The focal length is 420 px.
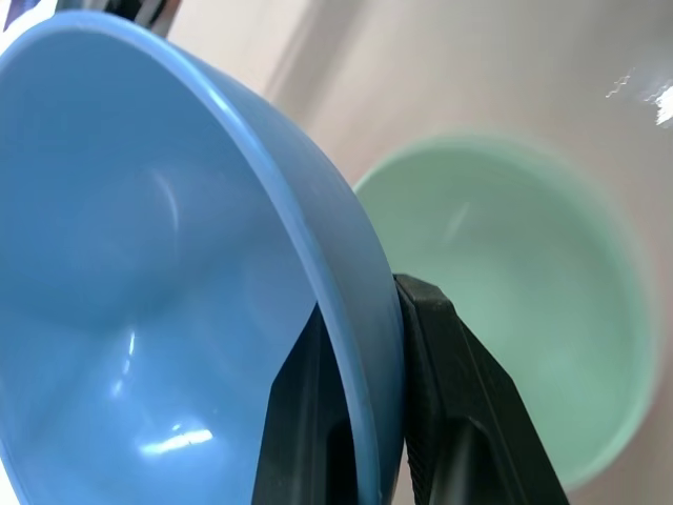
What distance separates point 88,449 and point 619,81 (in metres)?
0.268

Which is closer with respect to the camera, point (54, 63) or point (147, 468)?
point (54, 63)

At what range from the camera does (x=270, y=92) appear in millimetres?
377

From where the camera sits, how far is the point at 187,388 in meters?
0.153

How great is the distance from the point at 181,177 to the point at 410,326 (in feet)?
0.294

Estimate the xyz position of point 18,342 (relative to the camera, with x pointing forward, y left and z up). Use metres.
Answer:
(0.139, 0.109, -0.030)

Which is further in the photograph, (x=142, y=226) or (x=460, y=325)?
(x=142, y=226)

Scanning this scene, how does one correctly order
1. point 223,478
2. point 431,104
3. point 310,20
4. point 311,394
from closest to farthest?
1. point 311,394
2. point 223,478
3. point 431,104
4. point 310,20

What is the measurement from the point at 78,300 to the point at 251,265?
6.6 centimetres

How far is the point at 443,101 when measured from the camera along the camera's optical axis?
0.251m

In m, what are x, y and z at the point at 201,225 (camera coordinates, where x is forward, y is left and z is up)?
(0.138, 0.045, 0.010)

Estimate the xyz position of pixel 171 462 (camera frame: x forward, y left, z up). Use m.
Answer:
(0.140, 0.056, -0.071)

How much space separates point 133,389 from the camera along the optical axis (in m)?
0.149

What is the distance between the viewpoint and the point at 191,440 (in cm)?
14.5

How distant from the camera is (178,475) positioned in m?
0.138

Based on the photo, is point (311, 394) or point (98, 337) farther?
point (98, 337)

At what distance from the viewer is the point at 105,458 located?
138 millimetres

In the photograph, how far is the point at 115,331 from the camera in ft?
0.504

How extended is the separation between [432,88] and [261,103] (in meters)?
0.217

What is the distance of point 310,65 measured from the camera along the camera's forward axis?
344 mm

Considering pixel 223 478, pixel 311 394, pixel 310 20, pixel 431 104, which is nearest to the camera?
pixel 311 394

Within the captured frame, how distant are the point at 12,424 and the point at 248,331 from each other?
0.268ft

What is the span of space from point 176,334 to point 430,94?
204 millimetres
